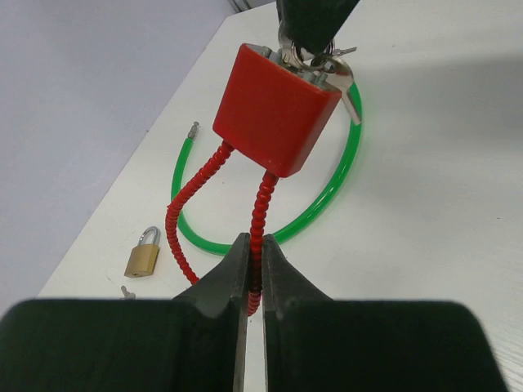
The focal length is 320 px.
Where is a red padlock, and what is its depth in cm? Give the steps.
Position in the image: (273, 116)
Edge pixels: (224, 92), (317, 137)
Span in the image = √((317 − 224)² + (137 − 92)²) = 103 px
Real span ≈ 3.3 cm
Depth = focal length × real span / span in the image = 320 × 3.3 / 103 = 10.3 cm
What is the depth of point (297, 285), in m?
0.09
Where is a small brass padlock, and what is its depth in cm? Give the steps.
Position in the image: (144, 255)
Edge pixels: (137, 277), (153, 226)
Span in the image = √((153 − 137)² + (277 − 226)²) = 53 px
Real span ≈ 7.6 cm
Depth = focal length × real span / span in the image = 320 × 7.6 / 53 = 45.9 cm
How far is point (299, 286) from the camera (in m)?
0.09
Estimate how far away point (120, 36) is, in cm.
57.8
